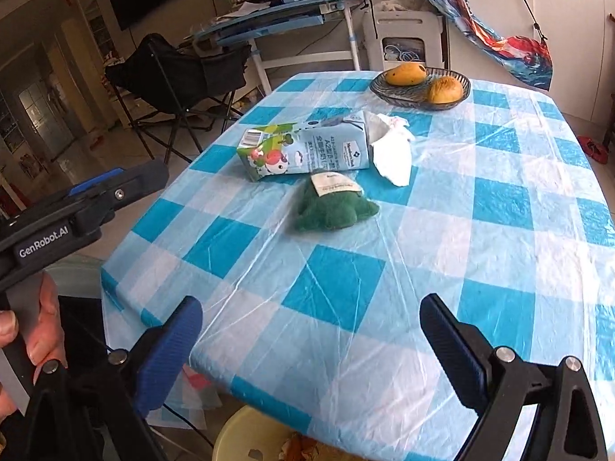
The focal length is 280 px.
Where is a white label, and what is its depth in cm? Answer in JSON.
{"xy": [327, 182], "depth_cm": 21.2}
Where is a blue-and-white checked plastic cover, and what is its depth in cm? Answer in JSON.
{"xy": [501, 224], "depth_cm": 17.4}
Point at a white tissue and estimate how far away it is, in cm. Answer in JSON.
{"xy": [387, 150], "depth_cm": 24.7}
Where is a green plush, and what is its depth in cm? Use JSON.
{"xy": [337, 210], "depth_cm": 19.1}
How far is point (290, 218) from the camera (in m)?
0.229
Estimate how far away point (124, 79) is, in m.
0.845
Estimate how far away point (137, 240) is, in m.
0.255
